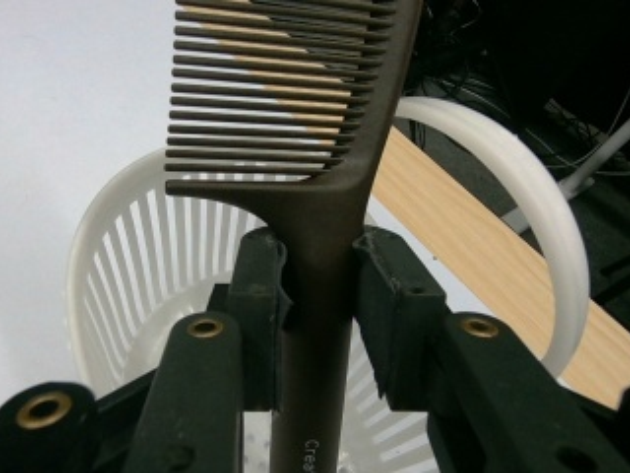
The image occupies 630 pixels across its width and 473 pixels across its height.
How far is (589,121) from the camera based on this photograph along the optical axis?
5.106 ft

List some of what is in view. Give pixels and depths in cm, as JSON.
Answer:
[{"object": "brown comb", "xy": [300, 129], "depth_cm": 7.9}]

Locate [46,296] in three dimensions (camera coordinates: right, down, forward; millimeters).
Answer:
(-126, 28, 191)

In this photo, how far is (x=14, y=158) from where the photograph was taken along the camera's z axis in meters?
0.231

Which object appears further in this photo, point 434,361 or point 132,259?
point 132,259

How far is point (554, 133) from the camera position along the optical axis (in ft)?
5.461

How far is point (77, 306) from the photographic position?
0.093m

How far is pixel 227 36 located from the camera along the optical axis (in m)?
0.075

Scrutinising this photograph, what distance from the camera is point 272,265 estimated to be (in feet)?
0.245

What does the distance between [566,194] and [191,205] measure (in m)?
1.541

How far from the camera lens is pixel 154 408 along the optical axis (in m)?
0.050

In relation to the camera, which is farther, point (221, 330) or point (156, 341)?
point (156, 341)

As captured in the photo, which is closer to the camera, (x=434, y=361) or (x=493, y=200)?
(x=434, y=361)

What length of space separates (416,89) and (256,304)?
5.688 feet

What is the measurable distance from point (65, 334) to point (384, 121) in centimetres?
17.4

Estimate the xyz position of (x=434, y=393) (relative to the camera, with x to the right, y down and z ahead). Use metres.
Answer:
(0.019, 0.025, 0.071)

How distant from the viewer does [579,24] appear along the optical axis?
47.94 inches
